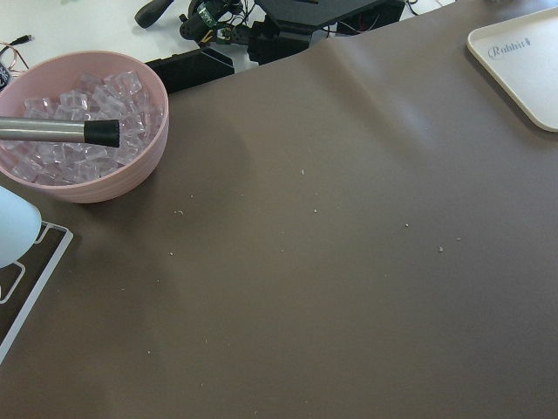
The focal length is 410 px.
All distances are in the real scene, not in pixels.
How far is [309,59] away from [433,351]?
451mm

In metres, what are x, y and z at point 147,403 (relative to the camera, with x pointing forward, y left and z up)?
(0.401, 0.130, -0.190)

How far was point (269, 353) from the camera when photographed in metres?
0.42

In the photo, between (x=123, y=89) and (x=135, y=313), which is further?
(x=123, y=89)

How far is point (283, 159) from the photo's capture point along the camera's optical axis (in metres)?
0.54

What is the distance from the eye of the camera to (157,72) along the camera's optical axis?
0.57 metres

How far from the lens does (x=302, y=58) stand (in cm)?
63.4

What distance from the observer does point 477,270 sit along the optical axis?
0.47 meters

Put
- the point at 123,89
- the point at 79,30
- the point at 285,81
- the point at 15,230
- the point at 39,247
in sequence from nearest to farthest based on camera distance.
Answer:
the point at 15,230, the point at 39,247, the point at 123,89, the point at 285,81, the point at 79,30

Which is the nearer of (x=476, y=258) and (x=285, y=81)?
(x=476, y=258)

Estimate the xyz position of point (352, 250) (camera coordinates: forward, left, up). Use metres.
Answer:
(0.482, -0.087, -0.046)

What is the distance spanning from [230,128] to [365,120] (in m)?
0.19

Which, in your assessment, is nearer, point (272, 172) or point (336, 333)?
point (336, 333)

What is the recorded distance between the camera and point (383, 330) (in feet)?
1.44

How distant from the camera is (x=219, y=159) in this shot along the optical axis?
1.775 feet

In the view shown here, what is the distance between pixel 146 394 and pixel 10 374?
14.2 centimetres

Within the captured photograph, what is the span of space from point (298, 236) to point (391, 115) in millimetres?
235

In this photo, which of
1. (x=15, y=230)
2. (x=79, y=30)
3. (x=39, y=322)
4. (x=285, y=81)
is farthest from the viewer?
(x=79, y=30)

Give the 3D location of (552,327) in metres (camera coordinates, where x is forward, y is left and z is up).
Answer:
(0.443, -0.300, -0.127)

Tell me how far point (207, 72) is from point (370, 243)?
0.35 m

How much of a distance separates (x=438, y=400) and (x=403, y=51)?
50.5 centimetres

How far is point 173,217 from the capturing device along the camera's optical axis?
0.50m

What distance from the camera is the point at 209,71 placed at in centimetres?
60.2
